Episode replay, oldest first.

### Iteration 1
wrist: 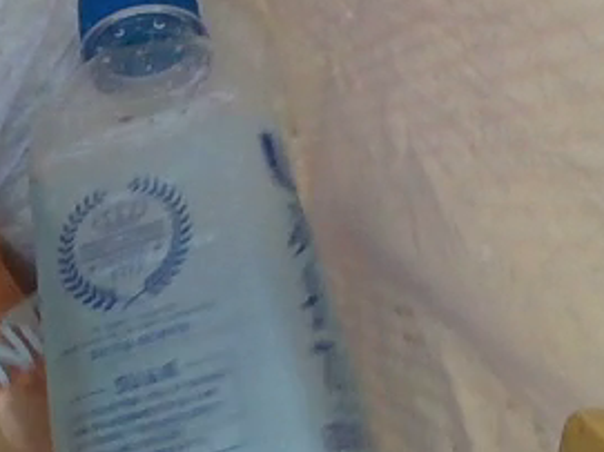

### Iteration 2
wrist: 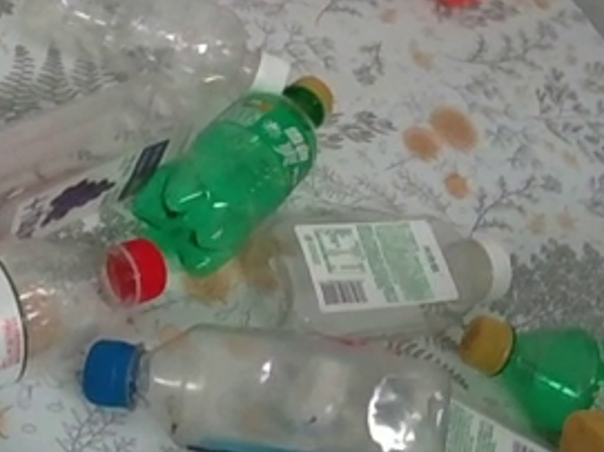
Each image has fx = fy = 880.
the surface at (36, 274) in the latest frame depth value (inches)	17
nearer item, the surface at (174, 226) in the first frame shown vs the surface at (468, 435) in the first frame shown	surface at (174, 226) in the first frame shown
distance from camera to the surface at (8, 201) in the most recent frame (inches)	16
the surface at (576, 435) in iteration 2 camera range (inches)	4
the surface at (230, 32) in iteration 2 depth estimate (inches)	21
